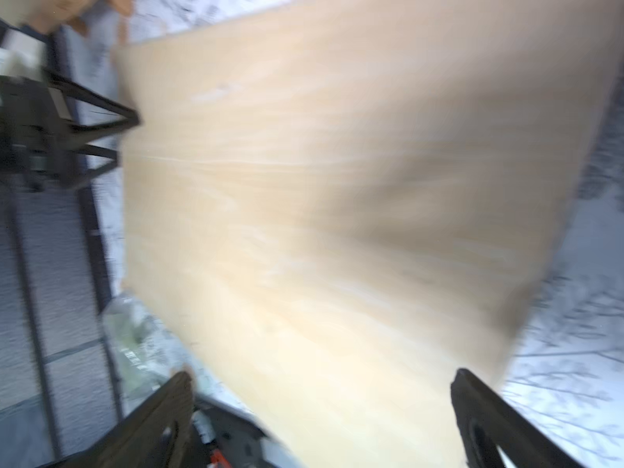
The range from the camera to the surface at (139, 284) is 369 millimetres.
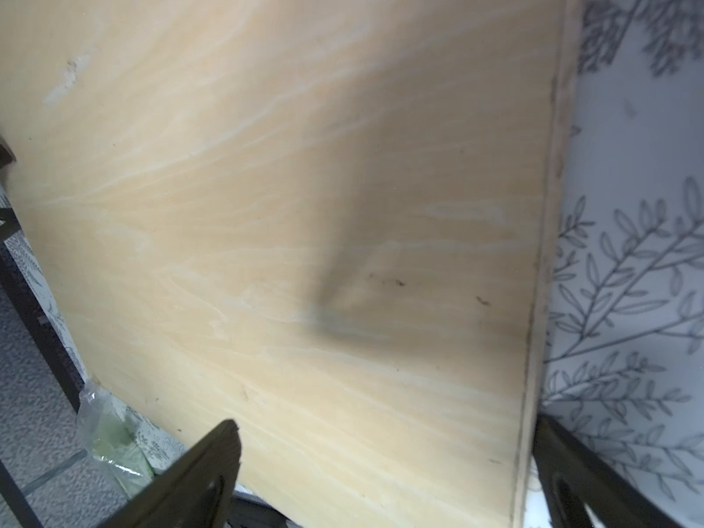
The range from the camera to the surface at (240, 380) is 174 millimetres.
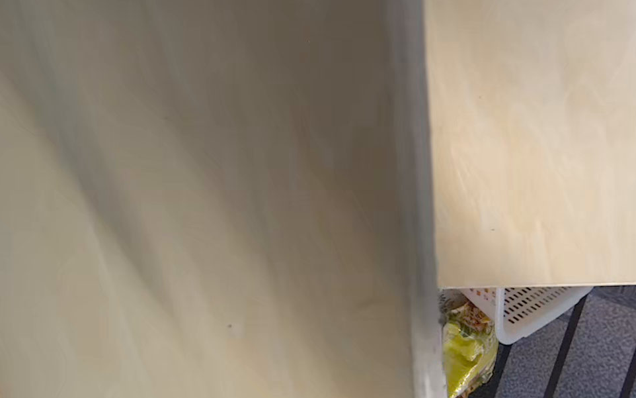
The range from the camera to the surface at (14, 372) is 247 millimetres.
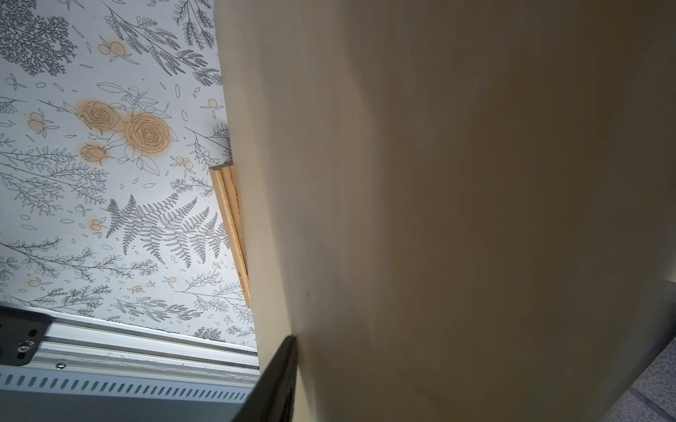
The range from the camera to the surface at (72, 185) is 263 millimetres.
